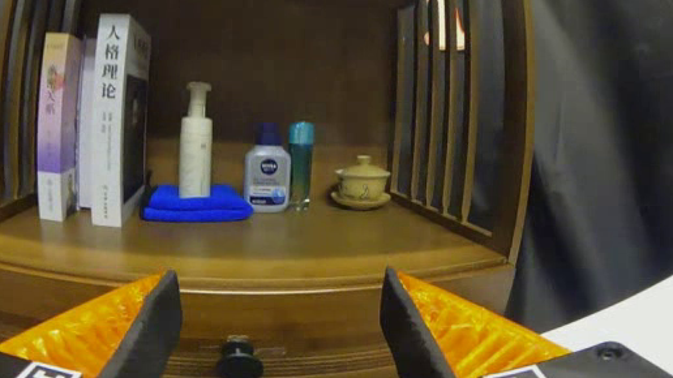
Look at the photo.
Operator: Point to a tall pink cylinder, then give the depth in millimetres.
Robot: Not in view.
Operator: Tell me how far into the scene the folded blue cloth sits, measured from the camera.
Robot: 498mm.
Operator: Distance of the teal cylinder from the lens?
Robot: 595mm.
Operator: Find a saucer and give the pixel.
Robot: 361,205
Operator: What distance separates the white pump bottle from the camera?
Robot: 532mm.
